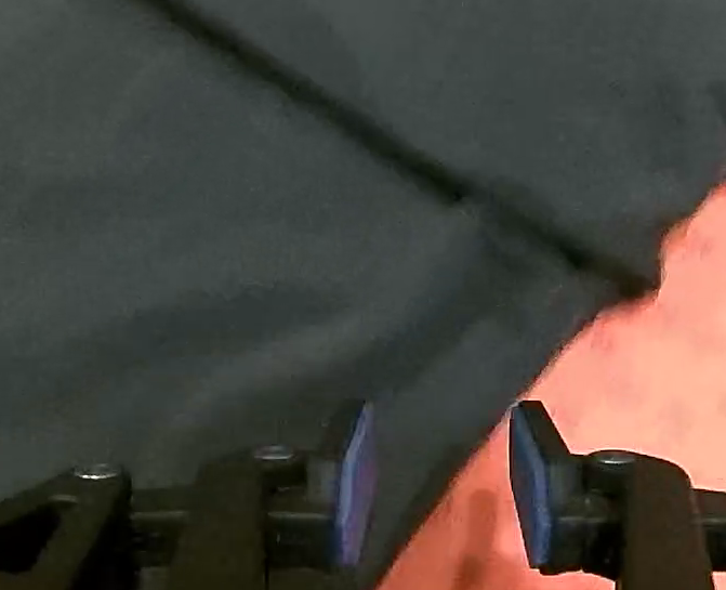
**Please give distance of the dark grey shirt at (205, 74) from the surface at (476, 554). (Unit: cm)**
Roughly 18.7 centimetres.

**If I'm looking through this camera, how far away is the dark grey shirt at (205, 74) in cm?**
The dark grey shirt at (205, 74) sits about 28.0 centimetres away.

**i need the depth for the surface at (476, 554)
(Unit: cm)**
21.8 centimetres, roughly.

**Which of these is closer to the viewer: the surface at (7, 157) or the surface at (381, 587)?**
The surface at (381, 587) is closer to the camera.

